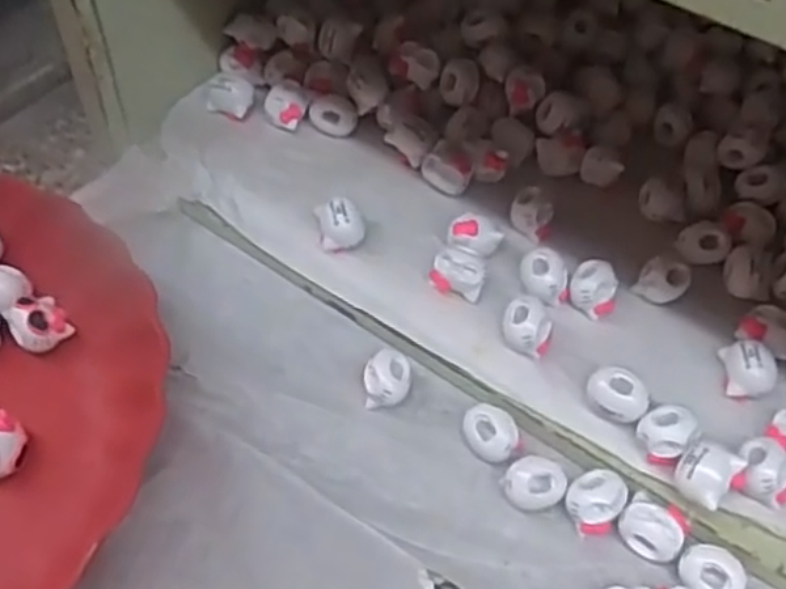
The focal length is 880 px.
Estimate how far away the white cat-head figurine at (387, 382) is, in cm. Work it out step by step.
Endpoints: (385, 347), (385, 407)
Physical size ≈ 2.7 cm
Size in the image = 407 - 347 = 60 px
Depth = focal length × physical size / size in the image = 880 × 2.7 / 60 = 39.6 cm
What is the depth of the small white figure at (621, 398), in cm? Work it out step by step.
Endpoints: (586, 394), (649, 394)
Physical size ≈ 2.7 cm
Size in the image = 649 - 586 = 63 px
Depth = focal length × physical size / size in the image = 880 × 2.7 / 63 = 37.7 cm
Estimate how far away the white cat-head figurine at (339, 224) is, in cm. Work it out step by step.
Endpoints: (338, 196), (338, 252)
Physical size ≈ 2.7 cm
Size in the image = 252 - 196 = 56 px
Depth = focal length × physical size / size in the image = 880 × 2.7 / 56 = 42.4 cm
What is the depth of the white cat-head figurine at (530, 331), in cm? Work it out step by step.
Endpoints: (527, 295), (527, 356)
Physical size ≈ 2.7 cm
Size in the image = 356 - 295 = 61 px
Depth = focal length × physical size / size in the image = 880 × 2.7 / 61 = 39.0 cm
